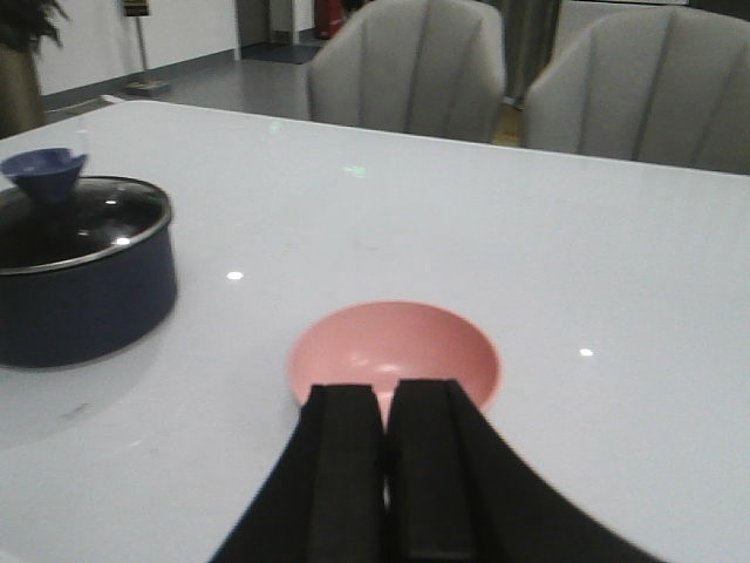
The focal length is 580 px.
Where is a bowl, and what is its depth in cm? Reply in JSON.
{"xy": [376, 343], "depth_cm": 42.5}
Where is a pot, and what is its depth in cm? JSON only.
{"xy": [87, 263], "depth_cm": 40.1}
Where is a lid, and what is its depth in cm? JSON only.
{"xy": [110, 214], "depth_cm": 45.8}
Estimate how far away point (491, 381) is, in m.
0.359
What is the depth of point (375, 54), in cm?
141.3
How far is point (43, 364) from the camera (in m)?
0.431
